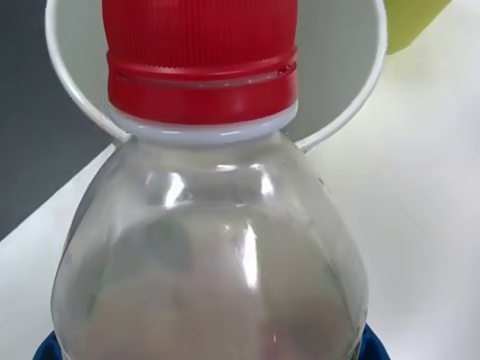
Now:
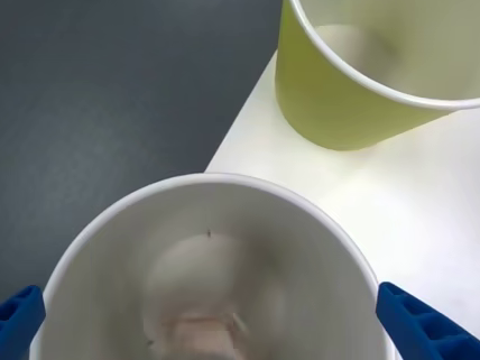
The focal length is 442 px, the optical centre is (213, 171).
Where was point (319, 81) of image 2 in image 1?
out of view
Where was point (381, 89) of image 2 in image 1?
out of view
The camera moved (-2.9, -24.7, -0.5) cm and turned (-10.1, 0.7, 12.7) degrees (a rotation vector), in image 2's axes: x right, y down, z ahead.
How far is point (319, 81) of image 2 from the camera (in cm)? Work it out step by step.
In image 1: out of view, so can't triangulate
Depth: about 33.4 cm
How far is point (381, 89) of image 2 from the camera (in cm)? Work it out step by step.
In image 1: out of view, so can't triangulate
Depth: about 28.2 cm
